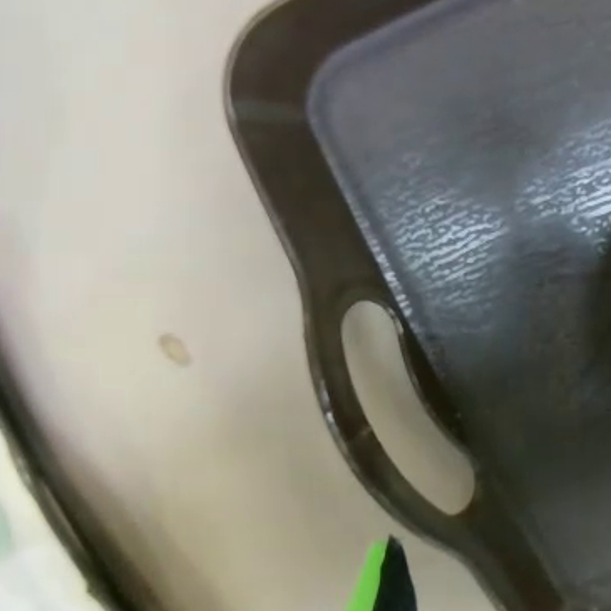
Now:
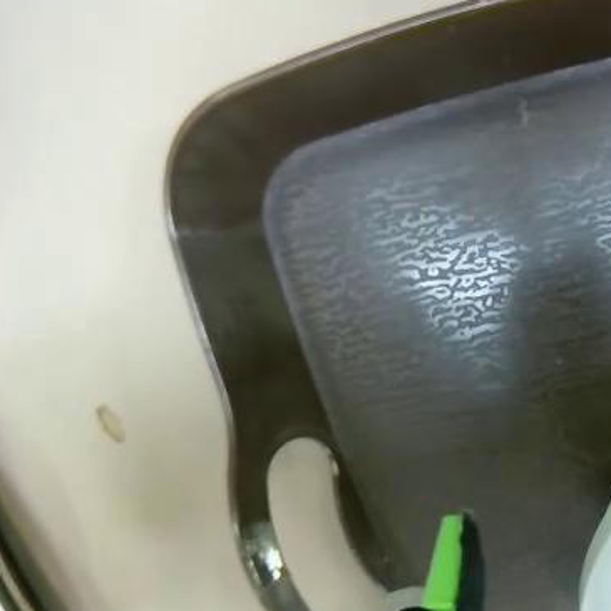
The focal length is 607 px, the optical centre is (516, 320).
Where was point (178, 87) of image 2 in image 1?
[224, 18]
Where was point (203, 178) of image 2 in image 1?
[257, 83]
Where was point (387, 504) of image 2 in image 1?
[452, 347]
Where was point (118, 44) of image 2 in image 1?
out of view
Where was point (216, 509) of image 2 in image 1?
[295, 387]
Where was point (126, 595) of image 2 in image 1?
[211, 508]
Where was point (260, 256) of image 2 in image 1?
[314, 140]
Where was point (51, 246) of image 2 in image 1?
[118, 174]
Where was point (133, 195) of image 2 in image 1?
[193, 112]
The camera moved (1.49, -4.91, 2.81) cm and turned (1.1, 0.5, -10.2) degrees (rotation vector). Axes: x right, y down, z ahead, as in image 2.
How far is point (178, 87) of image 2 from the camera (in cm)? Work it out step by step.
Same point in image 1: (224, 18)
Lens distortion: too large to triangulate
Depth ≈ 14.5 cm
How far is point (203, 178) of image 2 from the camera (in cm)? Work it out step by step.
Same point in image 1: (257, 83)
Lens distortion: too large to triangulate
Depth ≈ 14.9 cm
